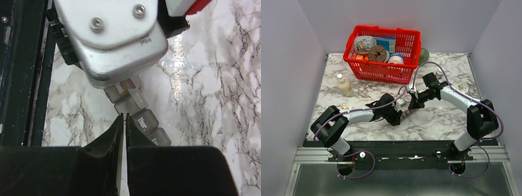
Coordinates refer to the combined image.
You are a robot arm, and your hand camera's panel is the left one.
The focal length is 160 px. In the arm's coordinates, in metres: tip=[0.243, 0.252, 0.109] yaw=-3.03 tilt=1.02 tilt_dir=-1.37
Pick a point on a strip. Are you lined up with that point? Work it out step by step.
Strip: pixel (147, 123)
Where the gripper would land if lowered straight down: (136, 120)
Gap right in the picture ≈ 0.018 m
Gap up in the picture ≈ -0.004 m
Picture right, in the arm's axes = (cos(yaw), sin(yaw)) = (cos(-3.03), sin(-3.03)) = (-0.994, -0.111)
Picture up, in the arm's axes = (-sin(yaw), cos(yaw)) = (0.111, -0.994)
Move = gap right × picture right + gap up × picture up = 0.018 × (-0.994, -0.111) + (-0.004) × (0.111, -0.994) = (-0.018, 0.002) m
New position = tip + move = (0.243, 0.252) + (-0.018, 0.002) = (0.225, 0.254) m
Length of the move = √((-0.018)² + 0.002²) = 0.018 m
Lined up (within 0.02 m)? 0.018 < 0.02, so yes
